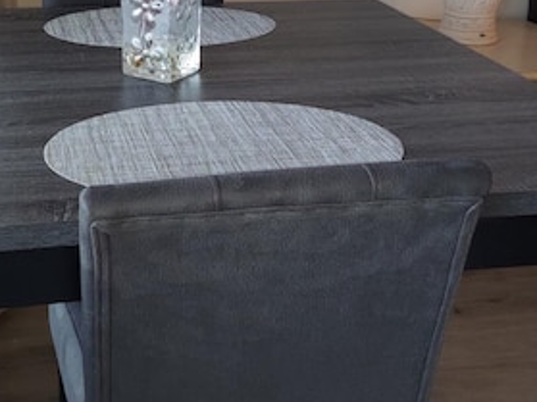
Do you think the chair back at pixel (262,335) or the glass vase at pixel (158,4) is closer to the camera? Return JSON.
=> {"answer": "chair back"}
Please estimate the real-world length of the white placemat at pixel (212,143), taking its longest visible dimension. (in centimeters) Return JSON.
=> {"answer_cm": 45}
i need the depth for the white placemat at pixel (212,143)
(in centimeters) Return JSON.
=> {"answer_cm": 153}
